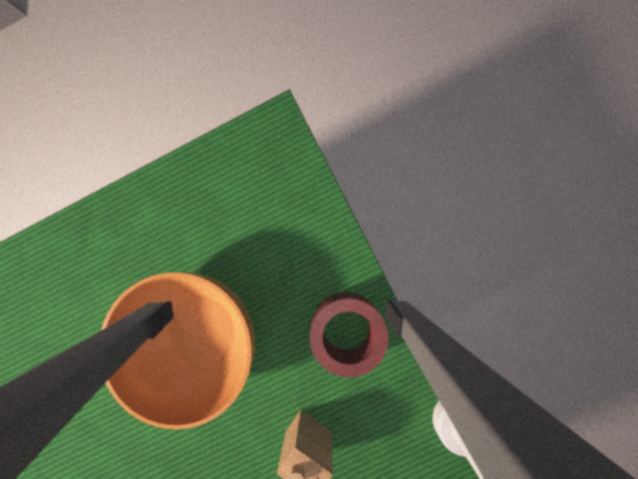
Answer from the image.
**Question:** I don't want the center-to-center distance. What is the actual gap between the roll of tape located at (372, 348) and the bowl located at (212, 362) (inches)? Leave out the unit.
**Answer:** 3.1

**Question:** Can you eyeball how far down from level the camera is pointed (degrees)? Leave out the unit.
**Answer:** 88

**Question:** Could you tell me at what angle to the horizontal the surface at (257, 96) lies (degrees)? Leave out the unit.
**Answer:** 0

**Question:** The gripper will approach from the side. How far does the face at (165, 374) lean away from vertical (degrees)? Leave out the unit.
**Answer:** 49

